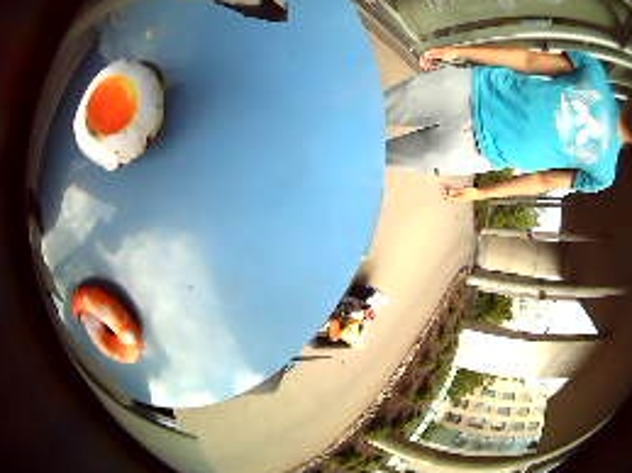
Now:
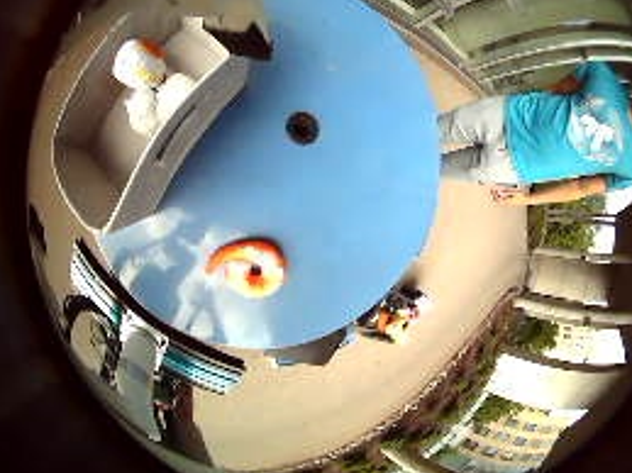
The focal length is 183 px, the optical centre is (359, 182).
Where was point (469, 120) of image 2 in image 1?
[428, 95]
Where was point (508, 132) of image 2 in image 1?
[477, 109]
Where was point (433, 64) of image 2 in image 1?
[382, 43]
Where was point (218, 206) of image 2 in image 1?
out of view
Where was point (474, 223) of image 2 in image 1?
[422, 210]
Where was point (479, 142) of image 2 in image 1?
[438, 122]
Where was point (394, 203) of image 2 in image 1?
[311, 208]
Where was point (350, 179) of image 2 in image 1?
[218, 173]
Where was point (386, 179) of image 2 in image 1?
[295, 169]
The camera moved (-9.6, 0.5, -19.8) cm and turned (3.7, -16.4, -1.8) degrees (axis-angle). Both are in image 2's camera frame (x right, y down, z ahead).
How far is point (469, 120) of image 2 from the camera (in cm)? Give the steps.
Match in image 1: (428, 95)
Lens distortion: too large to triangulate
Depth ≈ 70.4 cm
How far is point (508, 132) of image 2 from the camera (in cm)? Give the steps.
Match in image 1: (477, 109)
Lens distortion: too large to triangulate
Depth ≈ 57.8 cm
